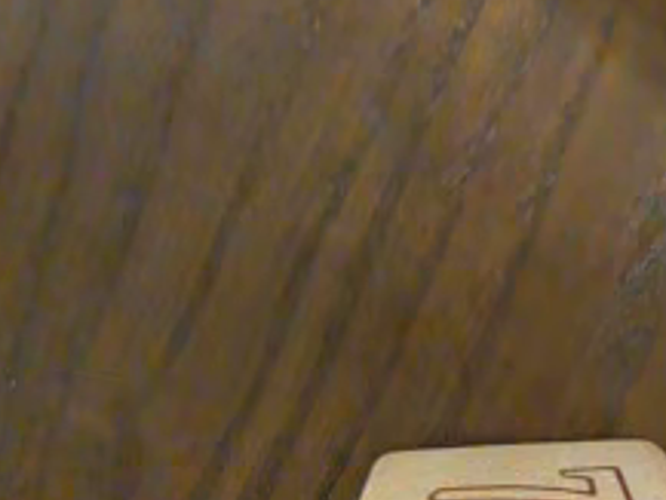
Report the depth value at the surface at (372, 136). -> Looks like 10.2cm.
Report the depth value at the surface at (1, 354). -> Looks like 11.3cm.
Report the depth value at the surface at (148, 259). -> Looks like 10.8cm.
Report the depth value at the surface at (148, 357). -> Looks like 10.9cm.
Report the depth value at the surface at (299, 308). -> Looks like 10.5cm.
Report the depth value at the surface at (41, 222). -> Looks like 11.1cm.
